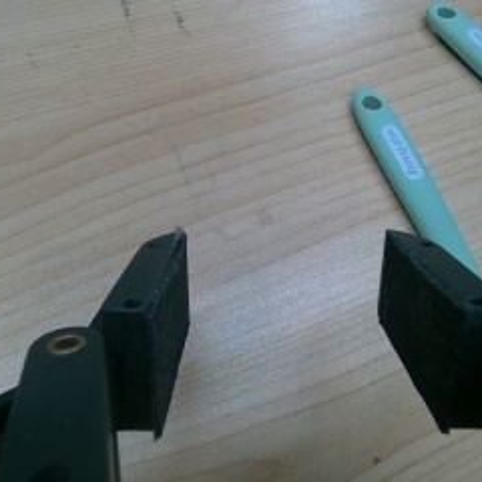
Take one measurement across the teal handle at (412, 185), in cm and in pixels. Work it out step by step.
Physical span ≈ 1.2 cm
Edges: (398, 194), (428, 177)
Span in pixels = √((428 - 398)² + (194 - 177)²) = 34 px
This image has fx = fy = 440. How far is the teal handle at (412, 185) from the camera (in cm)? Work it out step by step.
Depth = focal length × physical span / span in pixels = 440 × 1.2 / 34 = 15.5 cm
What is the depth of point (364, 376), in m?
0.129
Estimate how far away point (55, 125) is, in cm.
16.0
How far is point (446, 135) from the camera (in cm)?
16.8
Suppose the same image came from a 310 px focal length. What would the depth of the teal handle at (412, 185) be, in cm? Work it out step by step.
Depth = focal length × physical span / span in pixels = 310 × 1.2 / 34 = 10.9 cm
